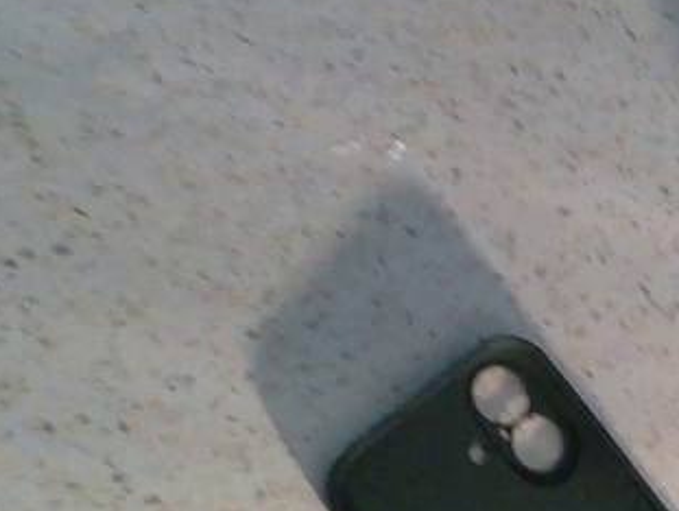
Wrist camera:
the spot at (608, 494) distance from viewpoint: 23 centimetres.
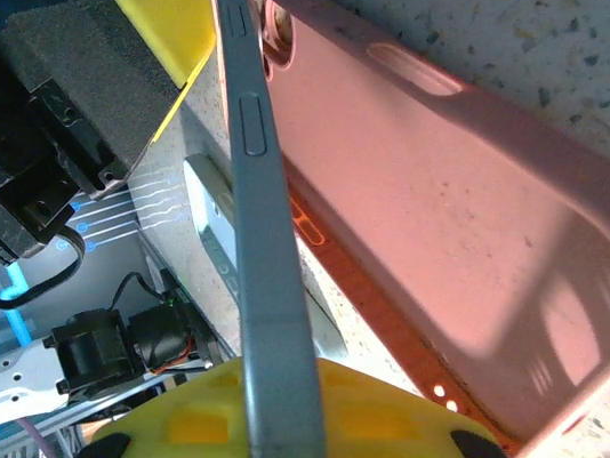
the pink phone case at pixel (431, 189) distance from viewpoint: 9 centimetres.
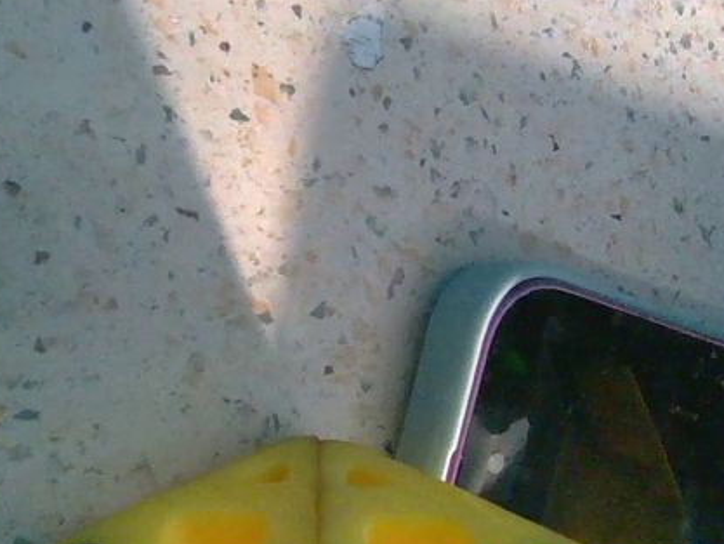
the spot at (313, 332) distance from viewpoint: 10 centimetres.
